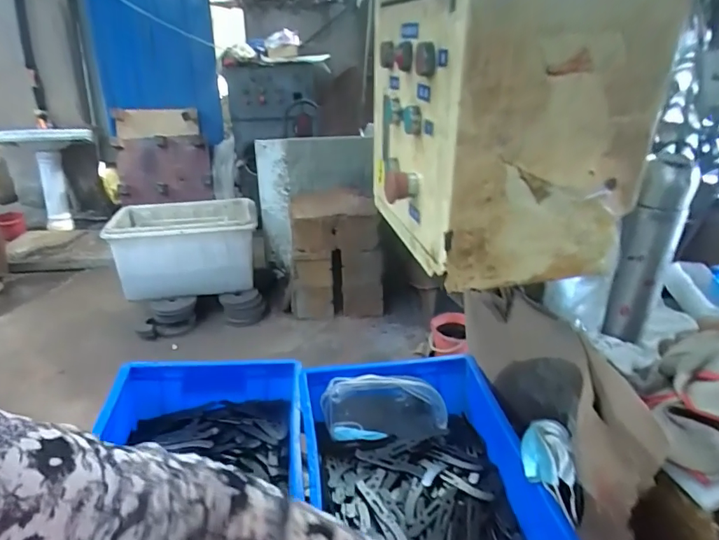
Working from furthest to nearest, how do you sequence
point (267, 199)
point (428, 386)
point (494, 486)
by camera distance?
1. point (267, 199)
2. point (428, 386)
3. point (494, 486)

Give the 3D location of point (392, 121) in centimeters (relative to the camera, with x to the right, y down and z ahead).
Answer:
(4.2, -18.7, 59.1)

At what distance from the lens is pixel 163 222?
225.3cm

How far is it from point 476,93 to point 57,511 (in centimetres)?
40.2

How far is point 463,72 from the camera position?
15.73 inches

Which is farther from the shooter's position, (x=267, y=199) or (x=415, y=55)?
(x=267, y=199)

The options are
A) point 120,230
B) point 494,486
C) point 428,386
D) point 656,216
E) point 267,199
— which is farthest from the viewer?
point 267,199

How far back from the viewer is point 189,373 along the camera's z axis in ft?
2.590

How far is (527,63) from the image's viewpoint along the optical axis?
405 millimetres

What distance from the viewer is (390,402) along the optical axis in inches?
31.24

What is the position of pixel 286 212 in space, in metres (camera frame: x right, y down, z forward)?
(-0.402, -0.316, 2.548)

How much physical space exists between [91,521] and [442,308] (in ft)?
7.678

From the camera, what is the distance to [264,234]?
262.9cm

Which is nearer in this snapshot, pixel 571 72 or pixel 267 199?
pixel 571 72

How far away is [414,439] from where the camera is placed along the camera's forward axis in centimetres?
76.0

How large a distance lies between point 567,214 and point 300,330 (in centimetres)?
197.3

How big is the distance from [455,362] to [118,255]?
187.6cm

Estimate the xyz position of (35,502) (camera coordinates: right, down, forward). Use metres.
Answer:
(-0.129, 0.092, 0.181)

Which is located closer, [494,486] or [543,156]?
[543,156]

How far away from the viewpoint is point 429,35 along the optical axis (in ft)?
1.547

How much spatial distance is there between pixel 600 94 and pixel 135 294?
2275 mm

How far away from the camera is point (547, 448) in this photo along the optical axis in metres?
0.590

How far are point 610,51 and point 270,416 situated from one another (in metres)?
0.730
